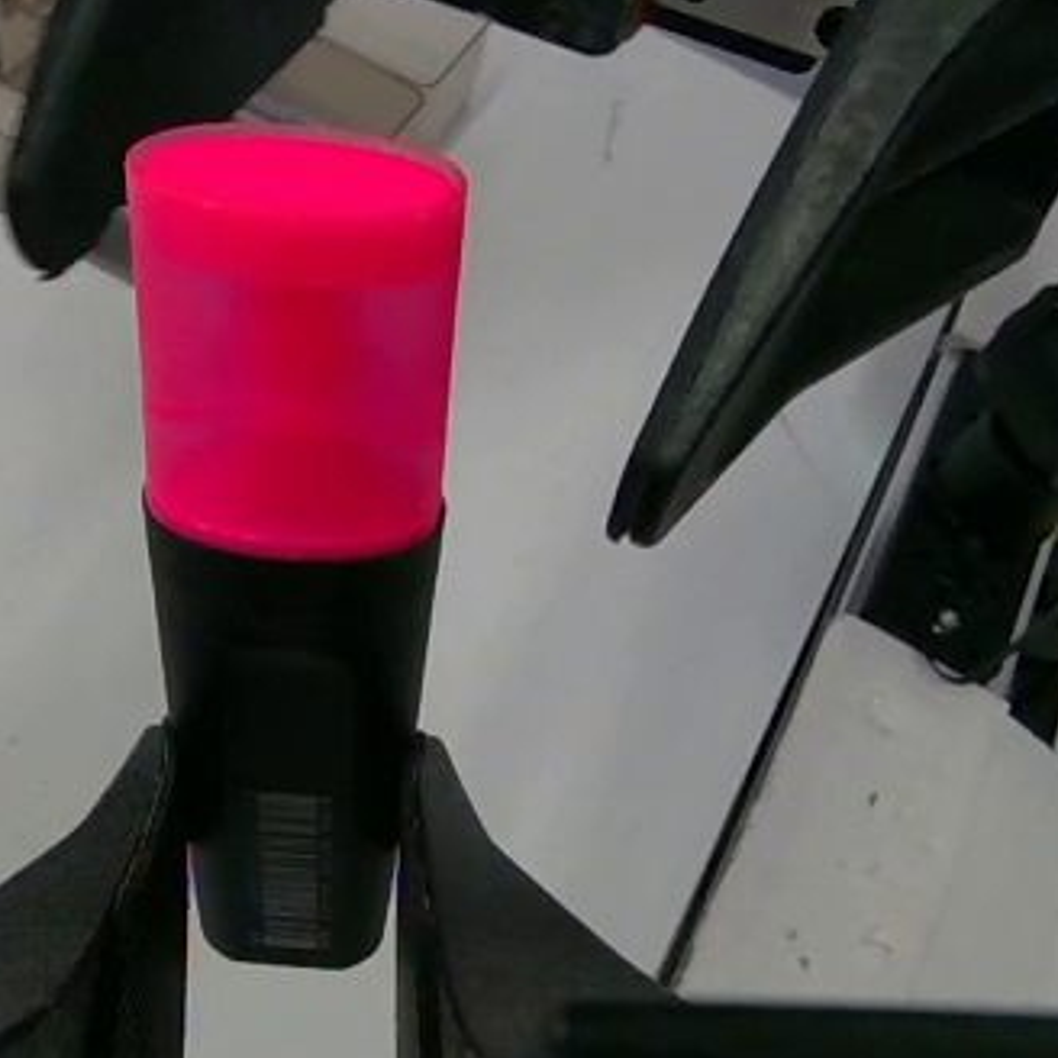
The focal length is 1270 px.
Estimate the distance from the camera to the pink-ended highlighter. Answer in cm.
8.9 centimetres
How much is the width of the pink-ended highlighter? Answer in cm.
2.6 centimetres
